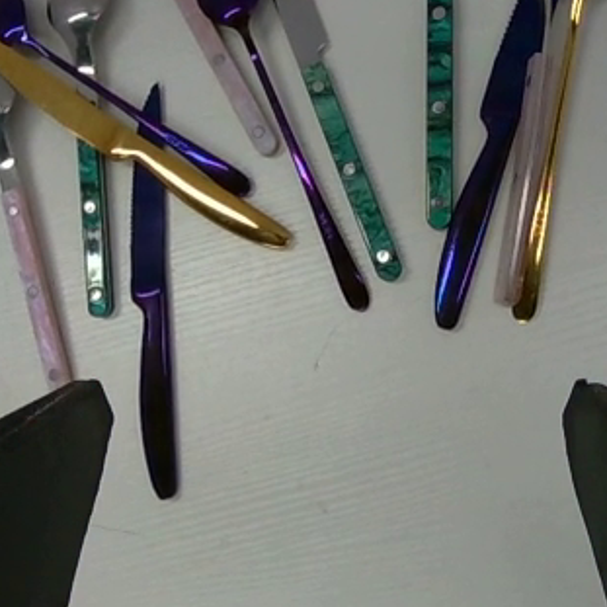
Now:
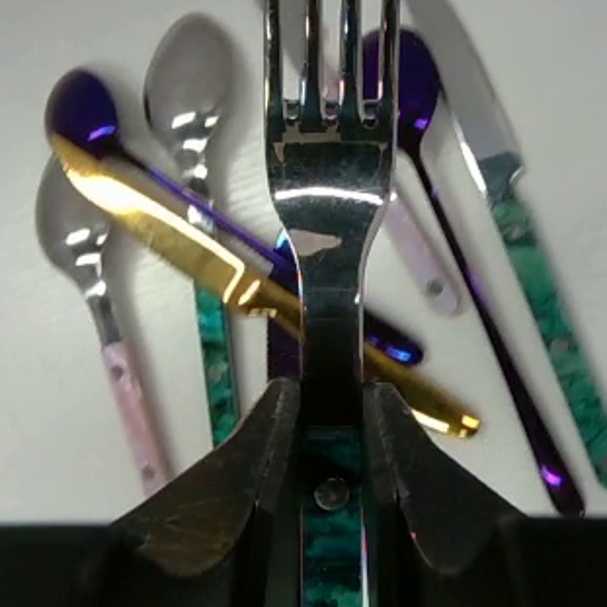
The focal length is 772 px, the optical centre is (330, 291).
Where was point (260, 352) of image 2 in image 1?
[127, 189]
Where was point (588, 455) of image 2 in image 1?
[370, 253]
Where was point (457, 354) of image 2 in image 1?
[276, 184]
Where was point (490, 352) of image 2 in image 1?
[300, 181]
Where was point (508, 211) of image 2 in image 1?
[313, 72]
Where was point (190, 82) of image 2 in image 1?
out of view
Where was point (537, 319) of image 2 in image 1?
[333, 150]
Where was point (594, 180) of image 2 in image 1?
[378, 50]
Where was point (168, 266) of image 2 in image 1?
[60, 131]
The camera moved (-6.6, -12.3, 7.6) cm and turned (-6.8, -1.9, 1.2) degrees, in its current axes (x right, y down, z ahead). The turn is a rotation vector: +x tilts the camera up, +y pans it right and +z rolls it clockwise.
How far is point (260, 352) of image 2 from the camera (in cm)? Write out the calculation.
Match in image 1: (127, 189)
Lens distortion: small
With the camera's turn undone = (127, 189) rotated by (6.8, 1.9, -1.2) degrees = (147, 99)
Shift in y = 99 − 352 = -253 px
Pixels from centre = 99 − 291 = -192 px
Depth = (focal length × move down − pixels from centre × move ahead) ÷ shift = (772 × (-12.3) − (-192) × 7.6) ÷ (-253) = (-9495.6 − (-1459.2)) ÷ (-253) = -8036.4 ÷ (-253) = 31.8 cm
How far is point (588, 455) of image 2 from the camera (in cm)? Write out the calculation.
Match in image 1: (370, 253)
Lens distortion: small
With the camera's turn undone = (370, 253) rotated by (6.8, 1.9, -1.2) degrees = (395, 159)
Shift in y = 159 − 455 = -296 px
Pixels from centre = 159 − 291 = -132 px
Depth = (focal length × move down − pixels from centre × move ahead) ÷ shift = (772 × (-12.3) − (-132) × 7.6) ÷ (-296) = (-9495.6 − (-1003.2)) ÷ (-296) = -8492.4 ÷ (-296) = 28.7 cm
